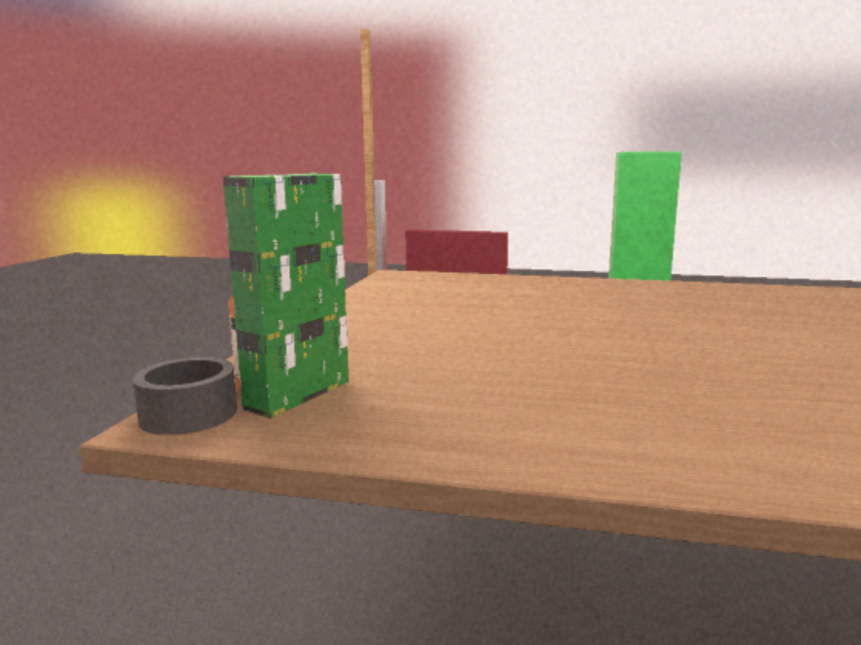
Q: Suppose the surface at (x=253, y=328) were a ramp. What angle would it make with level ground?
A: 90°.
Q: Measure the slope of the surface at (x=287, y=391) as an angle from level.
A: 90°.
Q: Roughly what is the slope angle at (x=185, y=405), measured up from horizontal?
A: 90°.
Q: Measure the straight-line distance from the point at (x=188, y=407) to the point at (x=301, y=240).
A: 0.20 metres.
